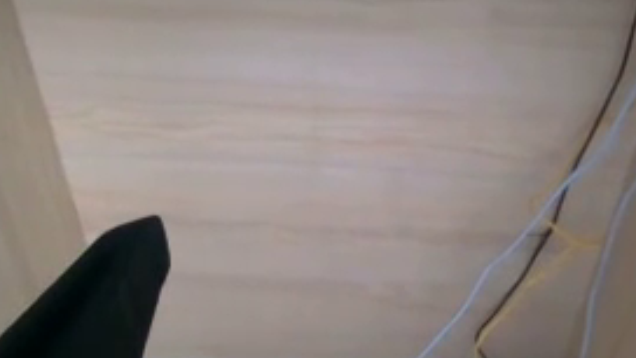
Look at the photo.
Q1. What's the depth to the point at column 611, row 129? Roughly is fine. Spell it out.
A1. nine hundred eighty-four millimetres

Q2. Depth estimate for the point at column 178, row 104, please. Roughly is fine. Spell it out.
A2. one thousand thirty-six millimetres

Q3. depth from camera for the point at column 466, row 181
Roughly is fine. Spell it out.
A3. one thousand seventy-four millimetres

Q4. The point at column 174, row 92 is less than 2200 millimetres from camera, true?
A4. yes

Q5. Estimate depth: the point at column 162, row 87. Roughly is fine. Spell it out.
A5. one thousand twenty-two millimetres

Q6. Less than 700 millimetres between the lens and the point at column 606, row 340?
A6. no

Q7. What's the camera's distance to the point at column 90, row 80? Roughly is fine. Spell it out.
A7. one thousand twenty-five millimetres

